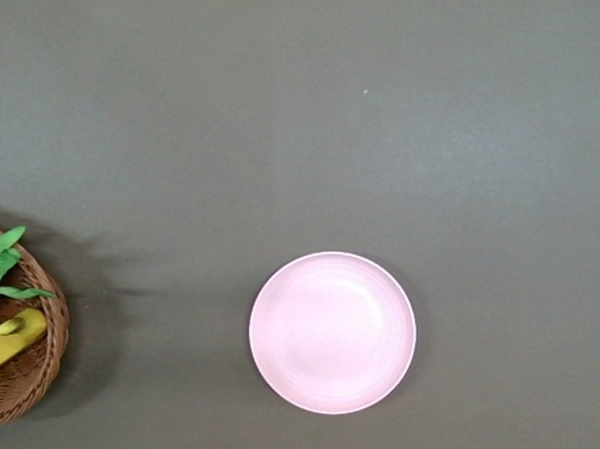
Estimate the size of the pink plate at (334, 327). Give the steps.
Real span ≈ 19.7 cm
Opposite edges: (274, 275), (390, 391)
Span in the image = √((390 − 274)² + (391 − 275)²) = 164 px
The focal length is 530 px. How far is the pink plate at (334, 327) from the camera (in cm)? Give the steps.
Distance = focal length × real span ÷ span in the image = 530 × 19.7 ÷ 164 = 63.7 cm
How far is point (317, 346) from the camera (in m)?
0.641
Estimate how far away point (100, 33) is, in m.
0.603
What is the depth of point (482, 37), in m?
0.597
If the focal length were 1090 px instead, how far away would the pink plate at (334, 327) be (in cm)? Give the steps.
Distance = focal length × real span ÷ span in the image = 1090 × 19.7 ÷ 164 = 130.9 cm
